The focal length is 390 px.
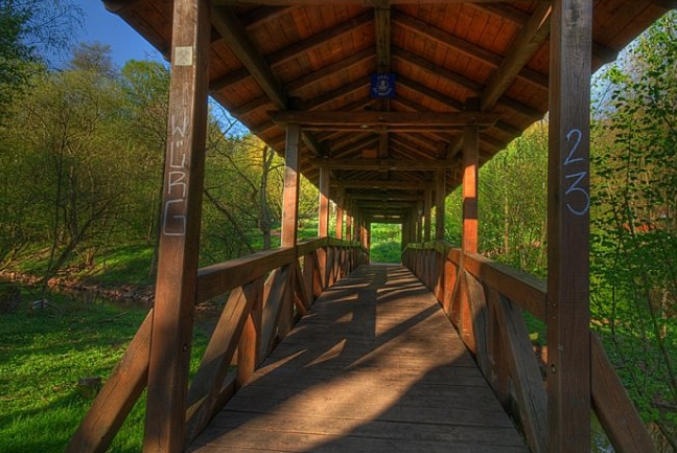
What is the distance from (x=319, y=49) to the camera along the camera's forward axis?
3.88 metres

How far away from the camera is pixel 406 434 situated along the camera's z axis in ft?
7.23

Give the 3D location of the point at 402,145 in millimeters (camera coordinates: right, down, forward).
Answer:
(1315, -1624, 7796)

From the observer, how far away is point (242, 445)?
6.89 feet

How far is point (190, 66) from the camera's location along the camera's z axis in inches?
83.4

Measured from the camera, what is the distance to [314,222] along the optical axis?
3319 centimetres

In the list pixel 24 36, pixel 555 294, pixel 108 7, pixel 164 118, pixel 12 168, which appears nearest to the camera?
pixel 555 294

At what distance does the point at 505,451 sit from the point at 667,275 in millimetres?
2599

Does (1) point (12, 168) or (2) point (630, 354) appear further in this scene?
(1) point (12, 168)

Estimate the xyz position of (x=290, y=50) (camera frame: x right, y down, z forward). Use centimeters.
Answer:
(-43, -165, 369)

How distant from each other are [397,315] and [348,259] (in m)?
6.12

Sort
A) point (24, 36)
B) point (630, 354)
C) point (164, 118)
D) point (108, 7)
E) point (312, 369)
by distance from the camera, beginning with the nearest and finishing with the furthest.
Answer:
1. point (108, 7)
2. point (312, 369)
3. point (630, 354)
4. point (24, 36)
5. point (164, 118)

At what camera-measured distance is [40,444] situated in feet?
10.6

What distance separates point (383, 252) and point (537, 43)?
34.8 metres

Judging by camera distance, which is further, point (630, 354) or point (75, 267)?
point (75, 267)

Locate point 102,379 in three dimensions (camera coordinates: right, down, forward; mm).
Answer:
(-2735, 1782, 4819)

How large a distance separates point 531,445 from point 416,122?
3.66m

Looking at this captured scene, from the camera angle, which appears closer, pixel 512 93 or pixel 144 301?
pixel 512 93

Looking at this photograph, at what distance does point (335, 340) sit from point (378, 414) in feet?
4.91

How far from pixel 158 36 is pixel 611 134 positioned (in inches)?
250

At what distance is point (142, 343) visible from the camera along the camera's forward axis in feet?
6.58

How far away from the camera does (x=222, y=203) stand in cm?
1356

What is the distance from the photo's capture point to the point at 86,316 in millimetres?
9538
